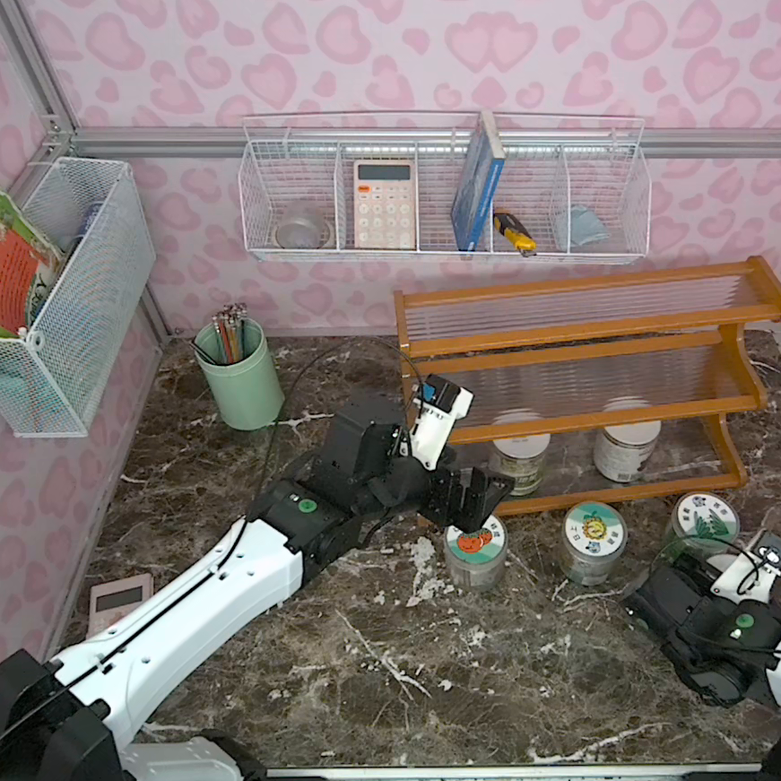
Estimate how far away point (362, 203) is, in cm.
96.2
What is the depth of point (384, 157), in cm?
96.1
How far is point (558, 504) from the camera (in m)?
0.98
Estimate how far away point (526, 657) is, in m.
0.86
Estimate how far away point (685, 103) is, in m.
0.96
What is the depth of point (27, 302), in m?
0.81
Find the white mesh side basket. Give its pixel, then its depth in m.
(47, 378), 0.738 m
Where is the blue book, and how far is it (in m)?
(482, 172), 0.873 m
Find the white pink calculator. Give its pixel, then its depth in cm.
(386, 214), 96.1 cm
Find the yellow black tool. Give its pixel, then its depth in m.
(516, 234), 0.948 m
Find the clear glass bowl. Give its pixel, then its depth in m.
(299, 232), 0.972 m
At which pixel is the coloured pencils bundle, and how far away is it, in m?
(229, 319), 1.008 m
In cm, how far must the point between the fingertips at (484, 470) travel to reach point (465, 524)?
10.1
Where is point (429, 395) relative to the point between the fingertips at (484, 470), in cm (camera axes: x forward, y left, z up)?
-9.5, 6.1, 8.7
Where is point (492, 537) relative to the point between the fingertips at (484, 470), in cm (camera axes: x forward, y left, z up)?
10.1, -1.6, -10.0
